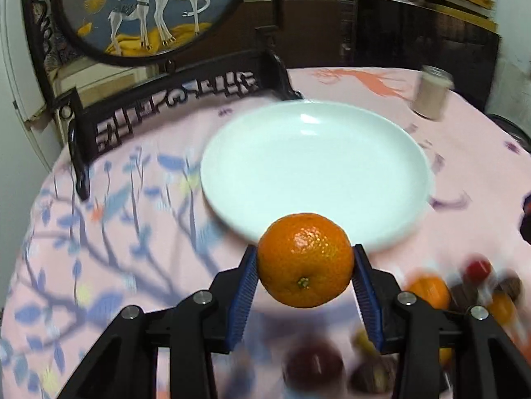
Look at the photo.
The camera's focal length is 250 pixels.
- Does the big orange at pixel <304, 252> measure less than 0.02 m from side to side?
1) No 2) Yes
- 1
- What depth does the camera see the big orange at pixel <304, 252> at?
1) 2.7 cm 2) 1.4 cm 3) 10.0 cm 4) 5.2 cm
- 3
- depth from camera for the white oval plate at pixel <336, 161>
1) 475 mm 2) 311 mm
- 2
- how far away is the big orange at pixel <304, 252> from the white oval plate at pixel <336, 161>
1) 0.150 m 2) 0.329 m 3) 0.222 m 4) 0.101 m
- 3
